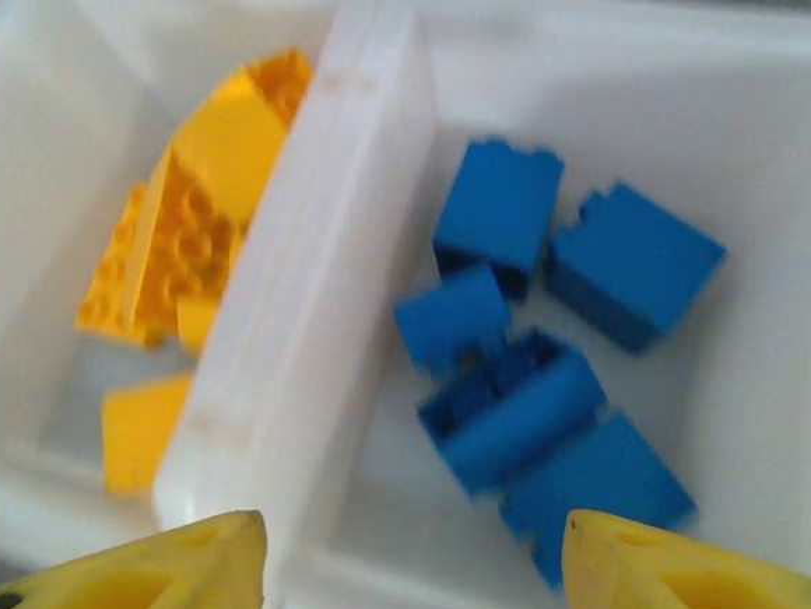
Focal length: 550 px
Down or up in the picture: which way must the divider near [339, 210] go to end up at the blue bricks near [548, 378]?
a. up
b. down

b. down

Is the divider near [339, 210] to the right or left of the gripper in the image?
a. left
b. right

a. left

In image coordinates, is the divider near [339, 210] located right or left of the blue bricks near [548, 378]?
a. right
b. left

b. left

